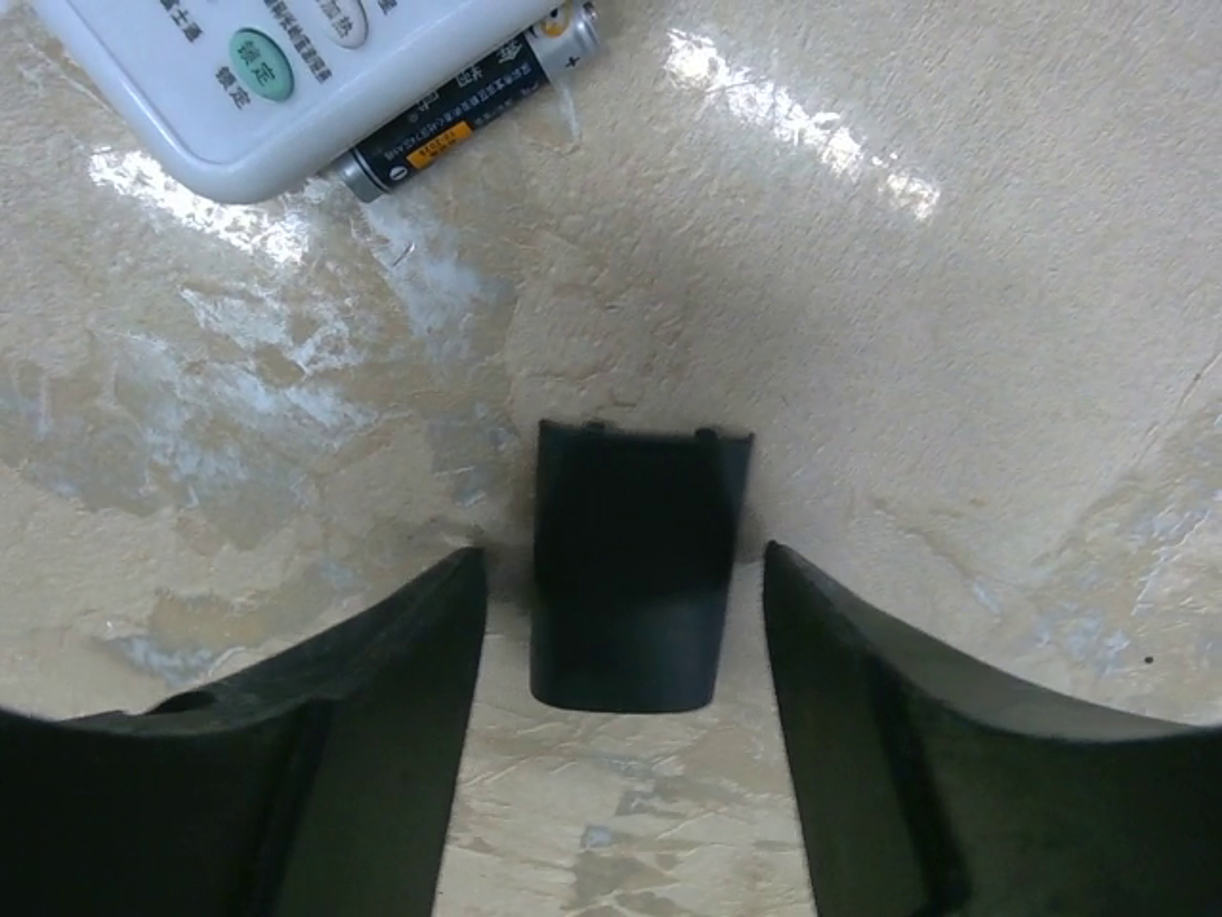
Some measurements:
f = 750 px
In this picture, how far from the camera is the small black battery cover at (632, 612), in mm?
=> It's 148 millimetres away.
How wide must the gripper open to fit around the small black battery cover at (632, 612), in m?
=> About 0.039 metres.
